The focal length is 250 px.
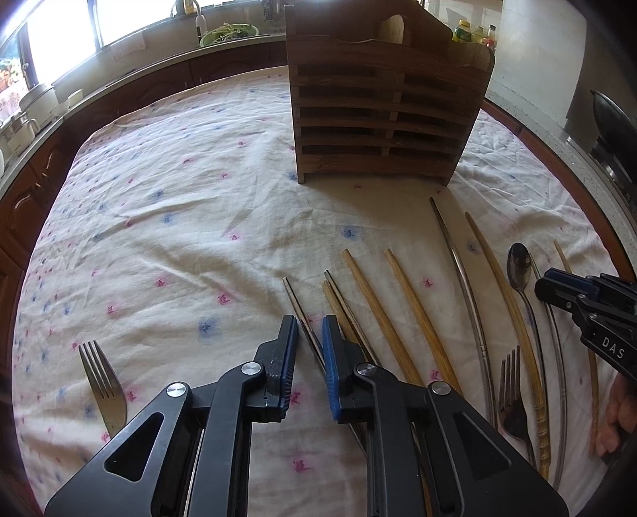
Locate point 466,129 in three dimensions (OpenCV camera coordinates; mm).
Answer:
(128, -105, 144)

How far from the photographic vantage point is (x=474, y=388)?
10.1 centimetres

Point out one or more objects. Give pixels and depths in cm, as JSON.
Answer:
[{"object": "slatted holder", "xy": [382, 119], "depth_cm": 14.5}]

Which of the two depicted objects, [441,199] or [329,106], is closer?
[329,106]

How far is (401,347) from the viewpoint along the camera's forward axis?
117 millimetres

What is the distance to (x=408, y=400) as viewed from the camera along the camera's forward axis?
6.6 cm

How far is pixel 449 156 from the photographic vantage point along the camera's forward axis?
0.170 meters

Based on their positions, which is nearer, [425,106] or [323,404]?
[323,404]

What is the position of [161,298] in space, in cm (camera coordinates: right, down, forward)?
(-9.1, 2.3, 13.3)

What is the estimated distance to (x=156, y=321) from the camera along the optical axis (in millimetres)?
125

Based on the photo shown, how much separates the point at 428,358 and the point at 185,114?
0.406m

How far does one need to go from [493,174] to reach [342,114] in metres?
0.202

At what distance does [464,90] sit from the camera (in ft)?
0.381

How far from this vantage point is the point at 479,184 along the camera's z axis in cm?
19.6

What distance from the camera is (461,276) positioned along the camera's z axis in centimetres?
14.0

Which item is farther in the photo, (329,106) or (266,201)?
(266,201)

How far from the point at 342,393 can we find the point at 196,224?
0.149 m

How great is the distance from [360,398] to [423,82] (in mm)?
180
